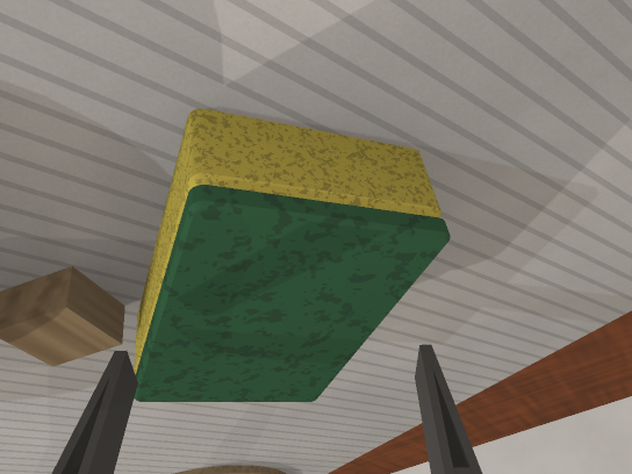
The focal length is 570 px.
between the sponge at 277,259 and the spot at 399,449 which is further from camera spot at 399,449
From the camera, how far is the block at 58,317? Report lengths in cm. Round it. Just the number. 15
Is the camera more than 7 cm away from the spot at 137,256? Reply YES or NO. YES.
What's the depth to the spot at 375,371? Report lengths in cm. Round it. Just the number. 24
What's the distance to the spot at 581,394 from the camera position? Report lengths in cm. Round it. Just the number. 31
